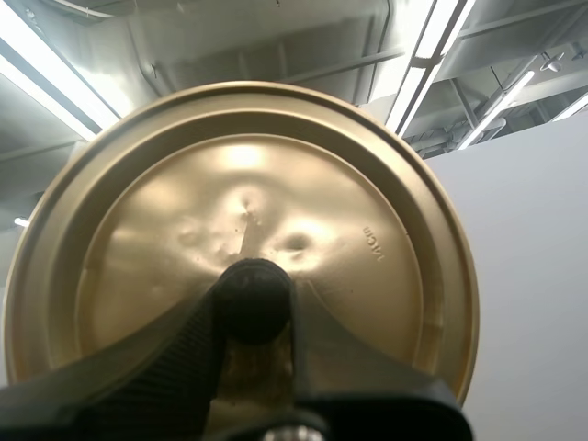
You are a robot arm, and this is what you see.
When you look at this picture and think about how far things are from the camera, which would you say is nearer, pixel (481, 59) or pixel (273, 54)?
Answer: pixel (273, 54)
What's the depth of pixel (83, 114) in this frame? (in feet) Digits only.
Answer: 6.3
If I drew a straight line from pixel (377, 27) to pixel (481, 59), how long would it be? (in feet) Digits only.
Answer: 3.1
